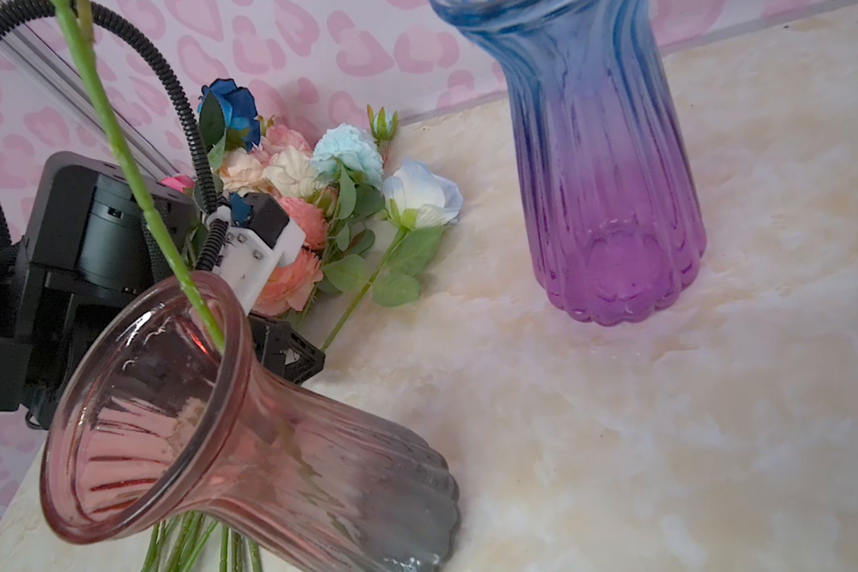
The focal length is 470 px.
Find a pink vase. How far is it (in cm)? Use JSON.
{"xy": [203, 450], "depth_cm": 14.6}
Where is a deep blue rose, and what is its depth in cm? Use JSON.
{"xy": [236, 98], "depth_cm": 50.0}
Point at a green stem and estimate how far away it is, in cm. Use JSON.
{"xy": [398, 238], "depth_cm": 44.1}
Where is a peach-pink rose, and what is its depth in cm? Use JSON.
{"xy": [292, 281], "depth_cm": 43.3}
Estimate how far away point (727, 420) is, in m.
0.263
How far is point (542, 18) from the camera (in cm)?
16.4
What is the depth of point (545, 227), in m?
0.270
